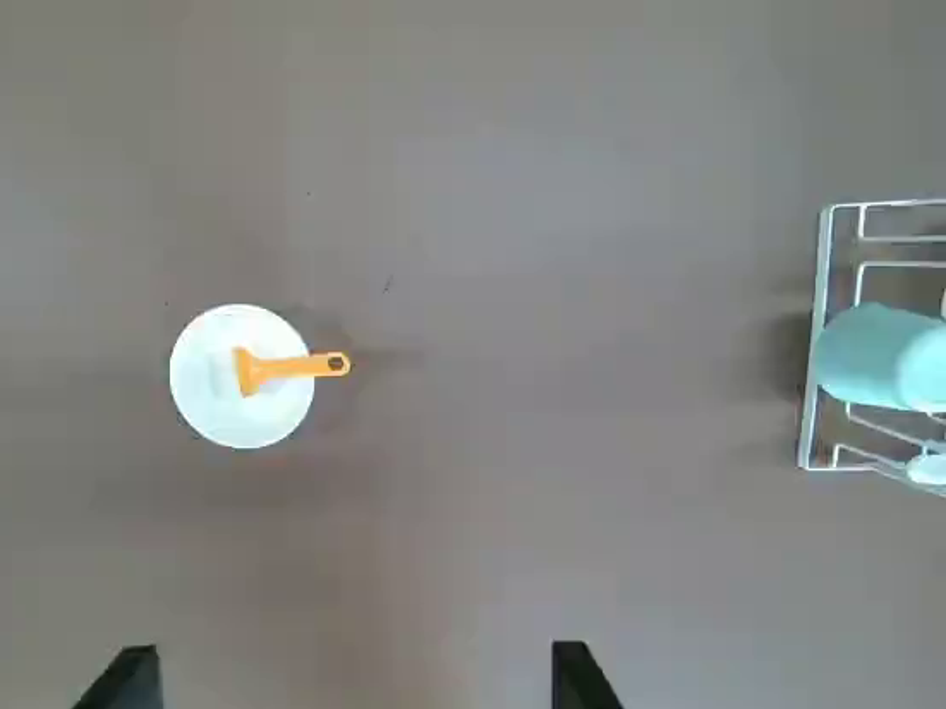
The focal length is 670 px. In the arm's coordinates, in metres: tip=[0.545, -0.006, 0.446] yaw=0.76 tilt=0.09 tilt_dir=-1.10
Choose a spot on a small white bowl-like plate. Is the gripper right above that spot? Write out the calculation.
Small white bowl-like plate: at (237, 421)
Where the gripper would land: (403, 377)
Error right in the picture: about -0.144 m
Error up in the picture: about -0.034 m
Picture right, in the arm's axes = (cos(yaw), sin(yaw)) = (cos(0.76), sin(0.76)) = (0.725, 0.689)
Picture up, in the arm's axes = (-sin(yaw), cos(yaw)) = (-0.689, 0.725)
Move = error right * picture right + error up * picture up = -0.144 * (0.725, 0.689) + (-0.034) * (-0.689, 0.725) = (-0.081, -0.124) m
Goal = tip + move = (0.545, -0.006) + (-0.081, -0.124) = (0.464, -0.130) m
Length of the move = sqrt((-0.081)^2 + (-0.124)^2) = 0.148 m
Lined up (within 0.02 m)? 0.148 >= 0.02, so no
